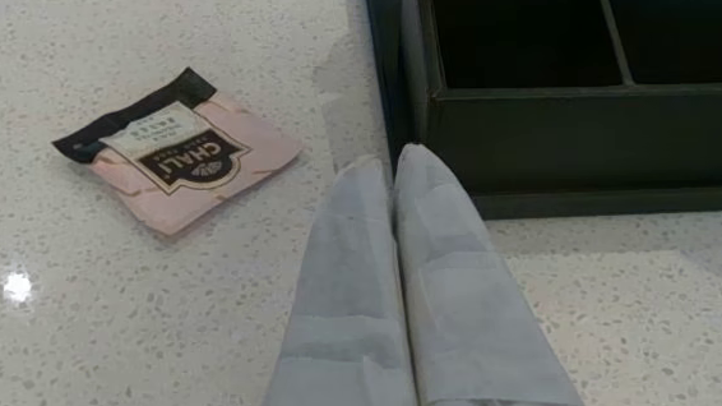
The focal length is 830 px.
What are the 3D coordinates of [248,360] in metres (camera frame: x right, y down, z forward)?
(-0.044, 0.061, 0.318)

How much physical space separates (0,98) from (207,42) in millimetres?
117

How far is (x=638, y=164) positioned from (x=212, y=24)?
0.261 m

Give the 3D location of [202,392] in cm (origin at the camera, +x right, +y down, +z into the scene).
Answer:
(-6.0, 7.1, 30.8)

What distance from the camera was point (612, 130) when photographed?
322 millimetres

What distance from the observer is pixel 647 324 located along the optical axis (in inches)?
13.05

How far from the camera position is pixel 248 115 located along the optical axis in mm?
415

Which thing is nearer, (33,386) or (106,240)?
(33,386)

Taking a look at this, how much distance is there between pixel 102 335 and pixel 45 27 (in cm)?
23.9

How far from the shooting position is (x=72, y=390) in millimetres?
308

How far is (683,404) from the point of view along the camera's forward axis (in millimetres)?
304

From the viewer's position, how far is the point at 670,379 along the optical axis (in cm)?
31.2

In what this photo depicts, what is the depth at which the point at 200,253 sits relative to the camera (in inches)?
14.12

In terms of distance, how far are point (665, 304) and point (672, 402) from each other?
0.155 feet

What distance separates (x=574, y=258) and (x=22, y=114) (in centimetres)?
28.6

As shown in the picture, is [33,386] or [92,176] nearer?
[33,386]

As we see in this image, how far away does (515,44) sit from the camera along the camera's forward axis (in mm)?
379

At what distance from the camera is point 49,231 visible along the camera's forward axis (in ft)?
1.204

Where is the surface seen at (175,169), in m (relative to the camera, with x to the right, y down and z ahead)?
(-0.087, -0.016, 0.385)

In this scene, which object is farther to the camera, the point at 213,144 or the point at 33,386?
the point at 213,144

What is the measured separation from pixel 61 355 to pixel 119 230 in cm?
7.0
